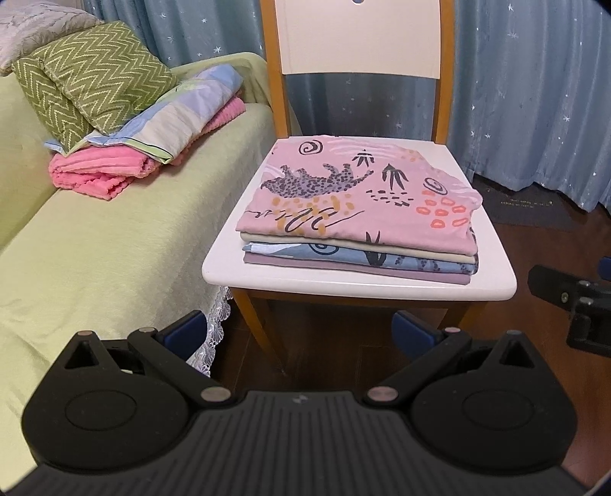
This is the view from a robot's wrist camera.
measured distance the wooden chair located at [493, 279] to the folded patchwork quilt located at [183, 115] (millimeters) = 652
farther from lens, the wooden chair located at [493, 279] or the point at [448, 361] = wooden chair located at [493, 279]
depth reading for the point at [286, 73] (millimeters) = 498
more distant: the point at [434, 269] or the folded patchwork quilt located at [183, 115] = folded patchwork quilt located at [183, 115]
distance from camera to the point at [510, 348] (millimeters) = 74
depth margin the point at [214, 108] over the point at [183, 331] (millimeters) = 519
